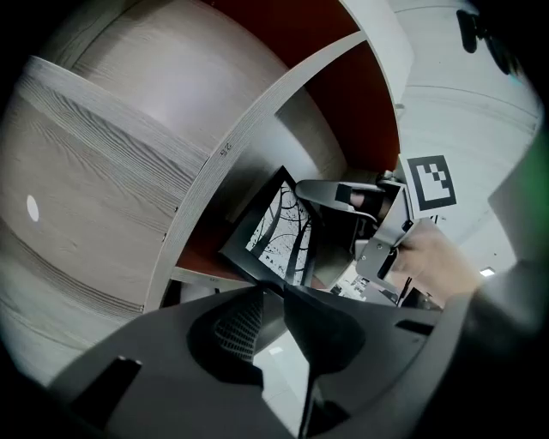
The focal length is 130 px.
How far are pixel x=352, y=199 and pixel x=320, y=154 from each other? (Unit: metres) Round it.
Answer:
0.16 m.
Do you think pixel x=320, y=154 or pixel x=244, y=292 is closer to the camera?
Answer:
Pixel x=244, y=292.
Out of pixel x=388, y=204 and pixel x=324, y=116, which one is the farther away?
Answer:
Pixel x=324, y=116.
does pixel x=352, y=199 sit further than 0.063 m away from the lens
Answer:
Yes.
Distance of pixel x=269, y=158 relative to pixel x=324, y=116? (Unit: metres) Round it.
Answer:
0.15 m.
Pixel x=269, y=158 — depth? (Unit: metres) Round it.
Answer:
0.20 m.
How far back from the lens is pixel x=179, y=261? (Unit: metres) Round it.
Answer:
0.07 m.
